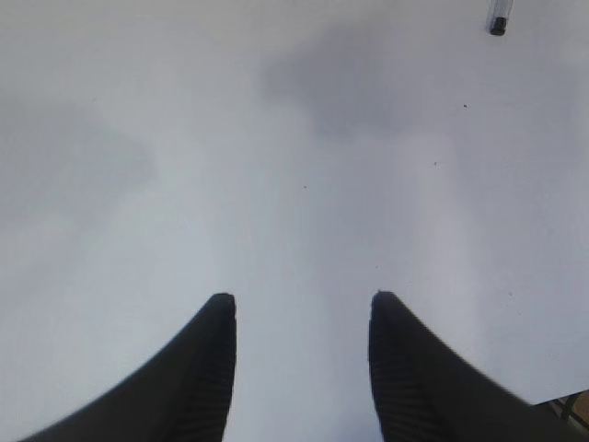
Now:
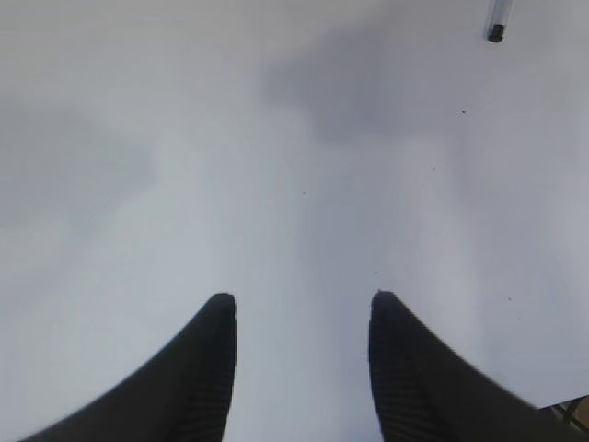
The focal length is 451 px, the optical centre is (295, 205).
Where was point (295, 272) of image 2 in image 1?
[295, 268]
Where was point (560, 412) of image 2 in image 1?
[560, 407]
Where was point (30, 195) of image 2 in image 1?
[27, 192]
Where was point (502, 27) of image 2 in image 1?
[504, 20]
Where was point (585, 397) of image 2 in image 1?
[584, 392]
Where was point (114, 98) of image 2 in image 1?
[111, 93]
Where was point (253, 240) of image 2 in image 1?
[253, 237]
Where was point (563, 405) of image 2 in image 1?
[562, 400]
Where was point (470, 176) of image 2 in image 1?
[471, 172]
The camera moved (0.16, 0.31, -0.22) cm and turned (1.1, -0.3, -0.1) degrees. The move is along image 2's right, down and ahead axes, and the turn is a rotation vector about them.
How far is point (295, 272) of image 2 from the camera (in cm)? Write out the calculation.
Same point in image 1: (295, 268)
Lens distortion: small
Corrected for the turn = (295, 268) rotated by (-1.1, 0.3, 0.1) degrees = (297, 277)
Shift in y = 277 - 272 = 5 px, too small to triangulate
Depth ≈ 28.6 cm
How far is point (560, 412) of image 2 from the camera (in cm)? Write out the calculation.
Same point in image 1: (560, 407)
Lens distortion: small
Corrected for the turn = (560, 407) rotated by (-1.1, 0.3, 0.1) degrees = (565, 419)
Shift in y = 419 - 412 = 7 px, too small to triangulate
Depth ≈ 31.3 cm
